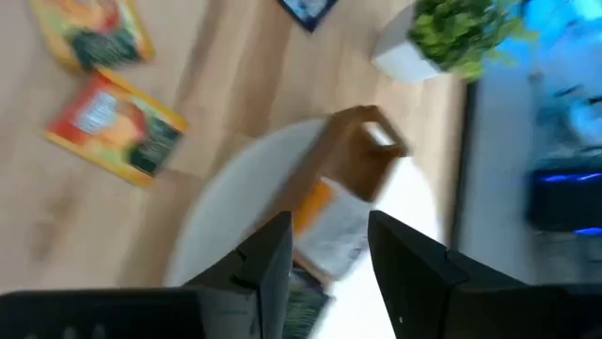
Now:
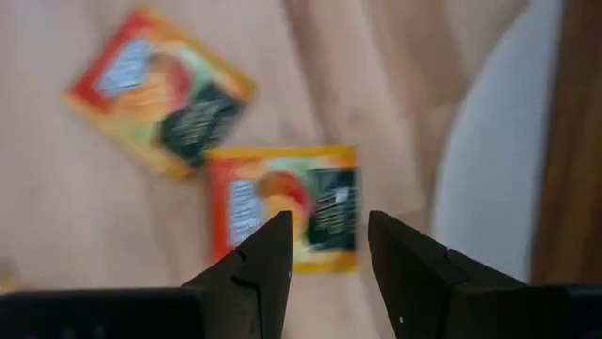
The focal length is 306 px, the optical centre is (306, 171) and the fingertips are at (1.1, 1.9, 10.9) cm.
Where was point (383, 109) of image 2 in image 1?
[216, 117]
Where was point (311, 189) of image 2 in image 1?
[149, 127]
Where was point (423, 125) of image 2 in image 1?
[232, 138]
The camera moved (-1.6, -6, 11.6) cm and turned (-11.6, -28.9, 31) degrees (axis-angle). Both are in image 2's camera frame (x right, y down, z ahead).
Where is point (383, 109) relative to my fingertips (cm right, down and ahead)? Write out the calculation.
Match in image 1: (216, 117)
Lens distortion: small
Corrected for the turn = (216, 117) rotated by (11.6, 28.9, -31) degrees = (334, 69)
Parallax in x = 334 - 383 = -49 px
Pixels from centre = 334 - 306 = 28 px
Depth = (focal length * move right - pixels from centre * move ahead) / parallax = (306 * (-1.6) - 28 * 11.6) / (-49) = (-489.6 - 324.8) / (-49) = -814.4 / (-49) = 16.6 cm
Right of the camera = (x - centre x) * depth / focal length = (383 - 306) * 16.6 / 306 = 4.2 cm
Down from the camera = (y - centre y) * depth / focal length = (109 - 171) * 16.6 / 306 = -3.4 cm
From the fingertips = (right, down, depth) - fingertips = (4.2, -3.4, 16.6) - (1.1, 1.9, 10.9) = (3.1, -5.3, 5.7) cm
Between the fingers? no
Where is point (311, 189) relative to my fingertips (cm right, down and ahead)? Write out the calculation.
Match in image 1: (149, 127)
Lens distortion: small
Corrected for the turn = (149, 127) rotated by (11.6, 28.9, -31) degrees = (292, 114)
Parallax in y = 114 - 189 = -75 px
Pixels from centre = 114 - 171 = -57 px
Depth = (focal length * move down - pixels from centre * move ahead) / parallax = (306 * (-6) - (-57) * 11.6) / (-75) = (-1836 - (-661.2)) / (-75) = -1174.8 / (-75) = 15.7 cm
Right of the camera = (x - centre x) * depth / focal length = (311 - 306) * 15.7 / 306 = 0.3 cm
Down from the camera = (y - centre y) * depth / focal length = (189 - 171) * 15.7 / 306 = 0.9 cm
From the fingertips = (right, down, depth) - fingertips = (0.3, 0.9, 15.7) - (1.1, 1.9, 10.9) = (-0.8, -1.0, 4.8) cm
Between the fingers? no
